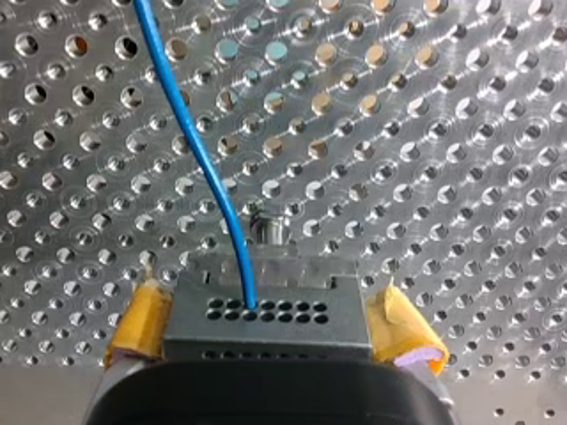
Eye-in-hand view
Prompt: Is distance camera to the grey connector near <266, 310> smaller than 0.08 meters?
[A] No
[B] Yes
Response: [A] No

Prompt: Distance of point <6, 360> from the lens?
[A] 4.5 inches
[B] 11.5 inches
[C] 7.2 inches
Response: [B] 11.5 inches

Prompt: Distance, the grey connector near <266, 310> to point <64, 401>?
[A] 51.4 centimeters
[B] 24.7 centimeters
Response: [B] 24.7 centimeters

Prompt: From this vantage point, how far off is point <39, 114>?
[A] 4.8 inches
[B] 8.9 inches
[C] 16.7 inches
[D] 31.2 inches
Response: [B] 8.9 inches

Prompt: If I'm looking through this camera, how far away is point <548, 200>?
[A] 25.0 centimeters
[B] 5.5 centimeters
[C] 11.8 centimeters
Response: [A] 25.0 centimeters

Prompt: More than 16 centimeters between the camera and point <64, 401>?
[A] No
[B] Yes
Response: [B] Yes

